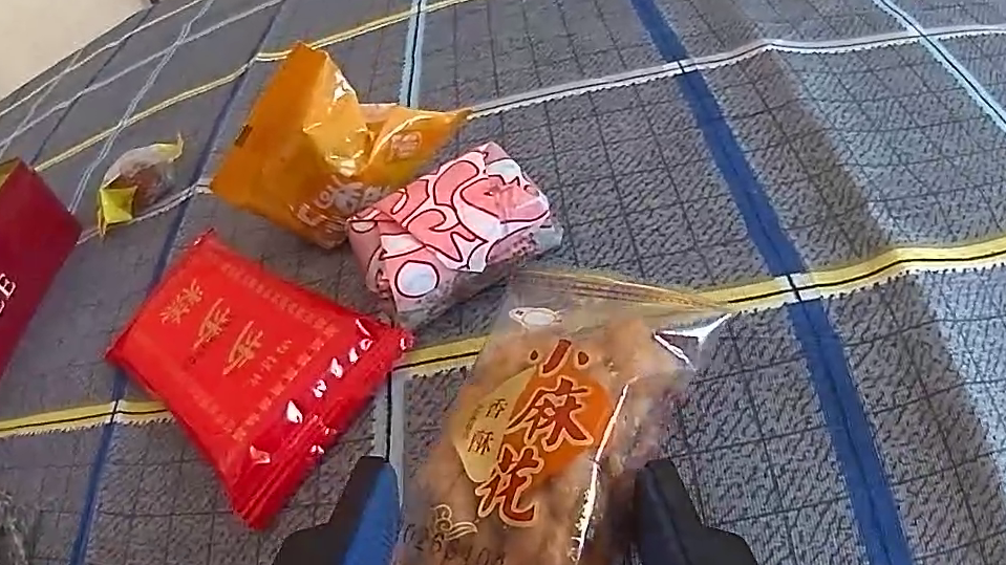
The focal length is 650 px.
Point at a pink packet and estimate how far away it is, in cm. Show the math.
Position in the image: (453, 233)
Edge pixels: (365, 281), (535, 184)
Size in the image = sqrt((535 - 365)^2 + (281 - 184)^2) = 196 px
Real size ≈ 5.0 cm
Depth = focal length * real size / size in the image = 650 * 5.0 / 196 = 16.6 cm
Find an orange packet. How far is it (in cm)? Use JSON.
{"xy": [313, 152], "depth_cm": 17.6}
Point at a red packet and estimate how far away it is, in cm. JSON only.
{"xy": [255, 360], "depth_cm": 16.5}
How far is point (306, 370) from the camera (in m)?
0.158
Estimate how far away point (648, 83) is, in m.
0.217
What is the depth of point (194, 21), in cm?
44.0
